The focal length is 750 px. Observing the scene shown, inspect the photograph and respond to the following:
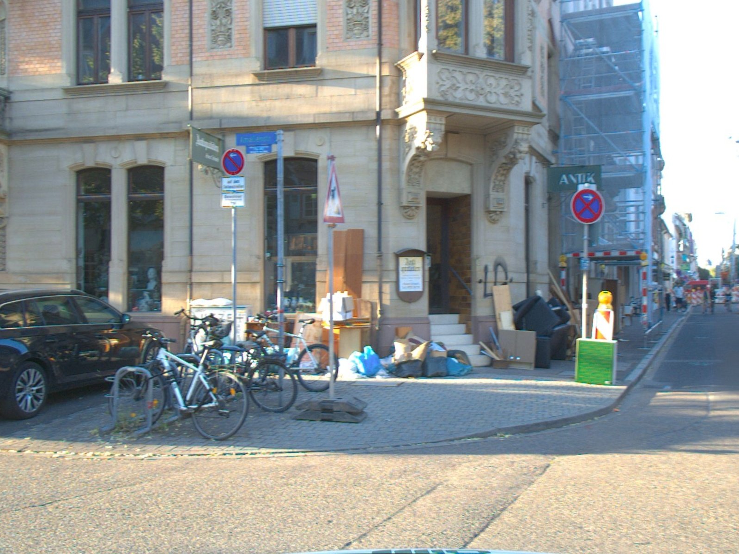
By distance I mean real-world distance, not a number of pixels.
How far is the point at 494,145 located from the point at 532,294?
14.2 ft

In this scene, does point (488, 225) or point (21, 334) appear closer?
point (21, 334)

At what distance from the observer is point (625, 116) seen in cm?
1912

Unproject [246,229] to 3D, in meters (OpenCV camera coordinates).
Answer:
(-2.40, -0.88, 14.66)

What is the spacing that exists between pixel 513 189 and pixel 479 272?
1.82m

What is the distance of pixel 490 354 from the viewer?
1426 centimetres

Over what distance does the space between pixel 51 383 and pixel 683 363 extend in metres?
12.9

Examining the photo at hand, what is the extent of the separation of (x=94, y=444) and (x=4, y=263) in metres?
9.99

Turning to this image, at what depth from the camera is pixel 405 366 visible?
41.9ft

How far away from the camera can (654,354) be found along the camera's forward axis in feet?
57.0

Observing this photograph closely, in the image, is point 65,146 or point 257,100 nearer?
point 257,100

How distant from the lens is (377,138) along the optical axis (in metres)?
14.0

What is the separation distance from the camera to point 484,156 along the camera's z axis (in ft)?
48.6

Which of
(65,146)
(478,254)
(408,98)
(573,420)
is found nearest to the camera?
(573,420)

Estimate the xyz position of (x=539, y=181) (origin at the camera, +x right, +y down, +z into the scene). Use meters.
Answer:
(4.05, -2.18, 17.67)

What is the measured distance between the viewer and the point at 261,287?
14.6 meters

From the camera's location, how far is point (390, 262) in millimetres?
13952

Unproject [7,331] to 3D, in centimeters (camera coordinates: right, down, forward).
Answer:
(-419, 60, 878)

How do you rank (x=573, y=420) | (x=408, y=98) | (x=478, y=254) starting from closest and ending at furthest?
(x=573, y=420)
(x=408, y=98)
(x=478, y=254)

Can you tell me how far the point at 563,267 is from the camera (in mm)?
19528

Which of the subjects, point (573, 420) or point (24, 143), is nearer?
point (573, 420)

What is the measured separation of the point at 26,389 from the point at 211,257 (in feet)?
20.1

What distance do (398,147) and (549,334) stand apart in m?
4.56
